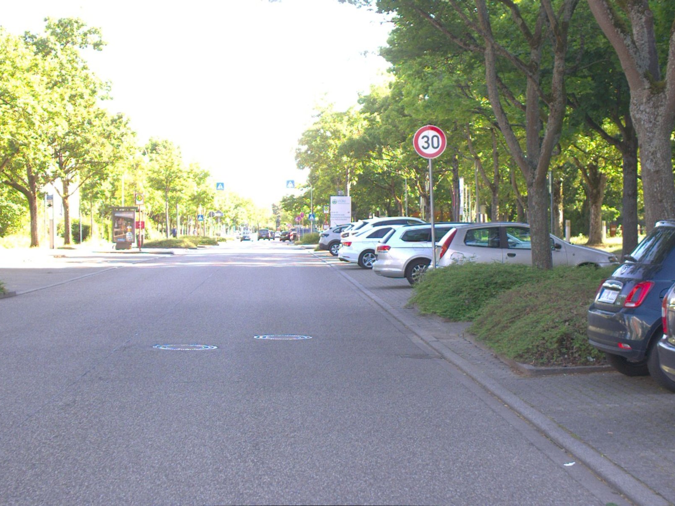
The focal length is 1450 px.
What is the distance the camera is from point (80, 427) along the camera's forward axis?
35.2 feet

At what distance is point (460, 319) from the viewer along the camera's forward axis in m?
21.5

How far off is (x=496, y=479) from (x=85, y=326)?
13.2 meters

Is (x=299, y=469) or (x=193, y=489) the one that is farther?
(x=299, y=469)

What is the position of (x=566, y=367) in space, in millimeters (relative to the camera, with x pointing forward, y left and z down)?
(14451, -2287, 1135)

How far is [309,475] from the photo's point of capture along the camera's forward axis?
884cm

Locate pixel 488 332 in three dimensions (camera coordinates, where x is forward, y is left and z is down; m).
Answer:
(18.28, -1.91, 1.00)

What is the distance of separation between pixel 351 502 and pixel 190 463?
164 cm

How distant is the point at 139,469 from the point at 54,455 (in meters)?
0.84

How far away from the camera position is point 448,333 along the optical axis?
2003 cm

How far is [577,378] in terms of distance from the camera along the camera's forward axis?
14.0 meters

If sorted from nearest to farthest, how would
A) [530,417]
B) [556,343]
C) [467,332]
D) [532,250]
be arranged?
[530,417], [556,343], [467,332], [532,250]

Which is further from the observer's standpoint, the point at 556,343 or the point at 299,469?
the point at 556,343

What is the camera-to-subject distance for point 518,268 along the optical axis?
23.3 metres

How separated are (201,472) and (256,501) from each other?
992mm

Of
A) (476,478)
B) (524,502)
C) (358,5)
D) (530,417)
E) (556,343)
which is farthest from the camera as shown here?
(358,5)

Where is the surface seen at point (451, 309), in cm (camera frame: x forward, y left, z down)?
(2213, -174, 86)

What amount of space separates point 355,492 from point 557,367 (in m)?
6.58

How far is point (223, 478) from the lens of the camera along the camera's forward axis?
865 cm

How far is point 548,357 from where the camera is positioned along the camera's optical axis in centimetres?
1467

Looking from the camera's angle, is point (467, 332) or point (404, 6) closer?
point (467, 332)

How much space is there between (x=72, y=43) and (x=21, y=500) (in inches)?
2115

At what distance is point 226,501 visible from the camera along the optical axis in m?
8.03
